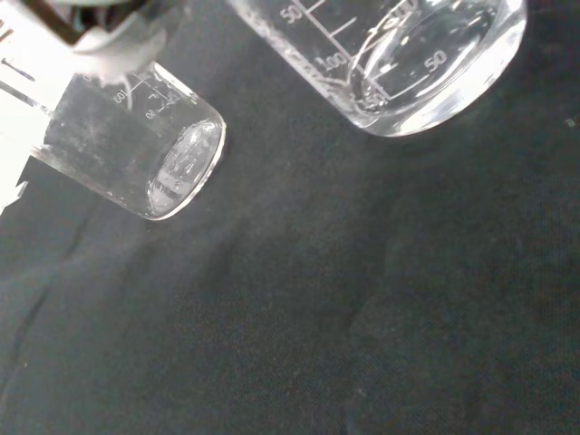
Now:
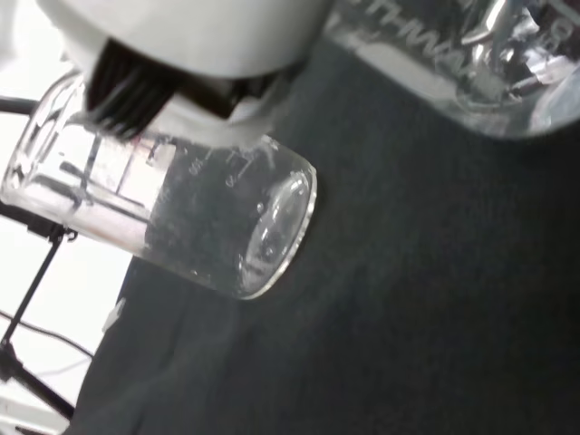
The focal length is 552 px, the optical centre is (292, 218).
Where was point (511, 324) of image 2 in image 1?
[328, 286]
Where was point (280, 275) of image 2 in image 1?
[183, 207]
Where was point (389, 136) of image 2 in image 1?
[288, 116]
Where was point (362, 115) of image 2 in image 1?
[272, 87]
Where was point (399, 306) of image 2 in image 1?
[266, 257]
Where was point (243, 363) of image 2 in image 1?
[142, 272]
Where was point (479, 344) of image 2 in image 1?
[307, 294]
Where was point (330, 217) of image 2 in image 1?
[231, 170]
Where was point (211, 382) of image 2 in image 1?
[112, 281]
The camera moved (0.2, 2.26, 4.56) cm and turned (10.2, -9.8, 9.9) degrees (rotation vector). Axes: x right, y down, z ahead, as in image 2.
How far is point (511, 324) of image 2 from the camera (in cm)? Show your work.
In image 1: (328, 286)
Lens distortion: small
Without the rotation = (328, 286) rotated by (-10.2, 9.8, -9.9) degrees = (449, 376)
Parallax in x = 449 - 511 = -62 px
Pixels from centre = 449 - 292 = 157 px
Depth = (focal length · move right - pixels from centre · move ahead) / parallax = (552 · 0.2 - 157 · 4.56) / (-62) = (110.4 - 715.92) / (-62) = -605.52 / (-62) = 9.8 cm
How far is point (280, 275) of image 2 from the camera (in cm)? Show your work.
In image 1: (183, 207)
Lens distortion: small
Without the rotation = (183, 207) rotated by (-10.2, 9.8, -9.9) degrees = (286, 316)
Parallax in y = 316 - 275 = 41 px
Pixels from centre = 316 - 218 = 98 px
Depth = (focal length · move down - pixels from centre · move ahead) / parallax = (552 · 2.26 - 98 · 4.56) / 41 = (1247.52 - 446.88) / 41 = 800.64 / 41 = 19.5 cm
